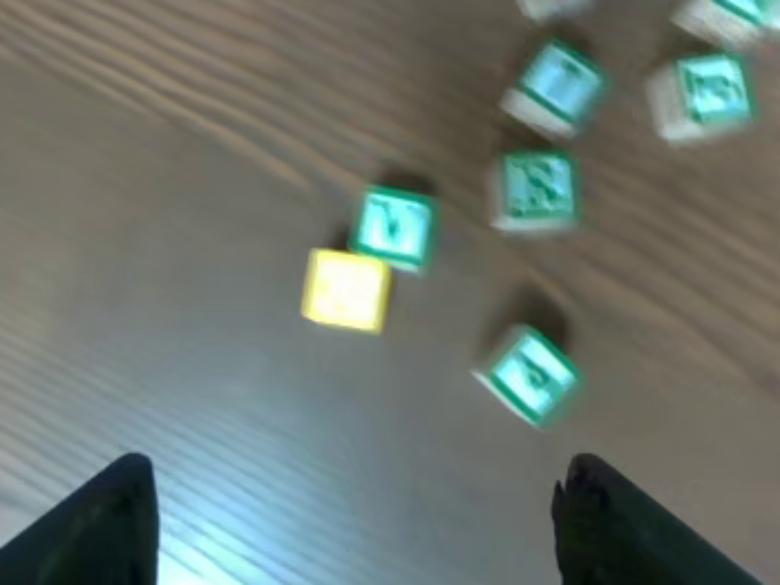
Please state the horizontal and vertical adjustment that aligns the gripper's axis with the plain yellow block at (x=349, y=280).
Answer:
Left 1 millimetre, then down 79 millimetres.
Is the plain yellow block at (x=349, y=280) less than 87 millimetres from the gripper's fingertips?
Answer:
No.
